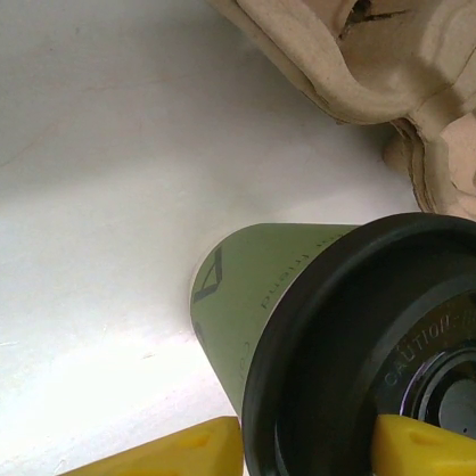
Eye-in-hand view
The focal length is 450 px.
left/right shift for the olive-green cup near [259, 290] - Left 13 millimeters
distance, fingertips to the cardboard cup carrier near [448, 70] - 139 millimeters
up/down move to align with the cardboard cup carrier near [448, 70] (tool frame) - Up 68 millimeters
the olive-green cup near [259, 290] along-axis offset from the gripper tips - 40 millimeters
